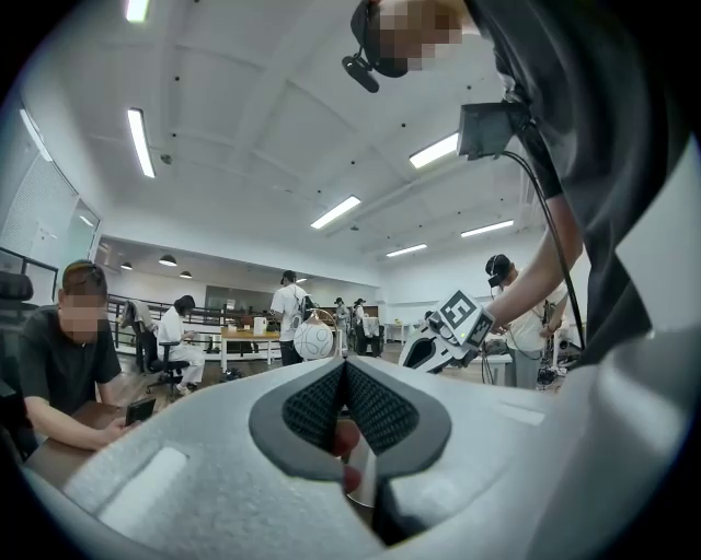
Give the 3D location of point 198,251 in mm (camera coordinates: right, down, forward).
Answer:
(-3009, -577, 2671)

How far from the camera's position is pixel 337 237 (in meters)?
5.15

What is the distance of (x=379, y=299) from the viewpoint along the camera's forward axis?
6244 millimetres

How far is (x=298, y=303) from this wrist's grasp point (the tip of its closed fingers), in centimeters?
178.7

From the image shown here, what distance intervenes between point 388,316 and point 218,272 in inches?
249.94

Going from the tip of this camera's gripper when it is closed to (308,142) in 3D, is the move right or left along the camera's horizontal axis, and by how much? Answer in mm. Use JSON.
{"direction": "left", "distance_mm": 650}

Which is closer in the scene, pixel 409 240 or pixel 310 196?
pixel 310 196

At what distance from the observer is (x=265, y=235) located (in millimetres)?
3736

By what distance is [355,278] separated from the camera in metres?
5.47

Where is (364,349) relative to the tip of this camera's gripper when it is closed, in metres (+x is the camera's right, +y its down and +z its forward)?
(0.299, 1.239, 2.786)

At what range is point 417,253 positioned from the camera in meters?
5.56

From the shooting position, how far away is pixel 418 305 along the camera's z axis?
17.528 feet

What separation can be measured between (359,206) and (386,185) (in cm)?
83.9

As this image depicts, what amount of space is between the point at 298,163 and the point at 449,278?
16.757ft

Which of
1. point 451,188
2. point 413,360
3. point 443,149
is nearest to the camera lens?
point 413,360

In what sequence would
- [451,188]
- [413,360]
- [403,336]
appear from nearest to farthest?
[413,360]
[451,188]
[403,336]

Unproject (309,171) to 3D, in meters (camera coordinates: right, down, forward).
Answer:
(-0.729, -2.084, 2.809)

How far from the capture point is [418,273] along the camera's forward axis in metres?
5.47

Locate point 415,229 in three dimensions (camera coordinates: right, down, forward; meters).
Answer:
(1.931, -1.428, 4.391)

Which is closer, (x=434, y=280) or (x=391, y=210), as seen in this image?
(x=391, y=210)

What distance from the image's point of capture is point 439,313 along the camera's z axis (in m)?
0.27

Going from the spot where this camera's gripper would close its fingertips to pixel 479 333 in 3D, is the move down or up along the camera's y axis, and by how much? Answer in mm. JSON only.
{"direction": "down", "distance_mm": 30}

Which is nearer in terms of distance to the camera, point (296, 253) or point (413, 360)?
point (413, 360)

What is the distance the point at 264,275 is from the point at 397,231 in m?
4.93

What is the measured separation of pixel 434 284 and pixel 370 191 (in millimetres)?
3592

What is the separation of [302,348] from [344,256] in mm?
4928

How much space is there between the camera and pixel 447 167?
93.14 inches
